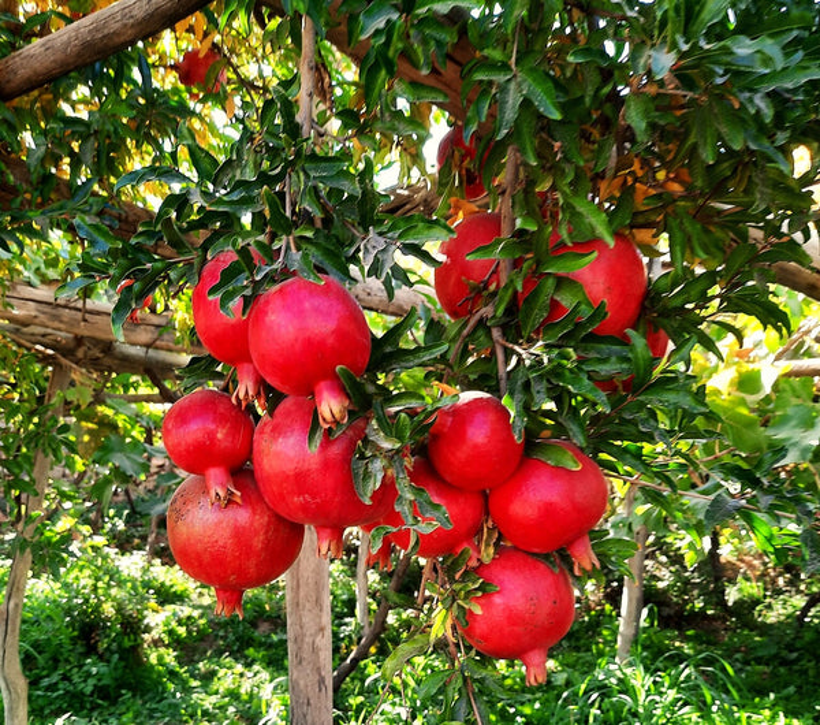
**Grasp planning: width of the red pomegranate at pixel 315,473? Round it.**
10 centimeters

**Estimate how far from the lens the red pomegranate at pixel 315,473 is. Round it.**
83 centimeters

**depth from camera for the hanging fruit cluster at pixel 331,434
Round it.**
83 centimeters

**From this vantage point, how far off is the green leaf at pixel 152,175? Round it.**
92 centimeters

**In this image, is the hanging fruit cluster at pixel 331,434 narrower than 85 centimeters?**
Yes

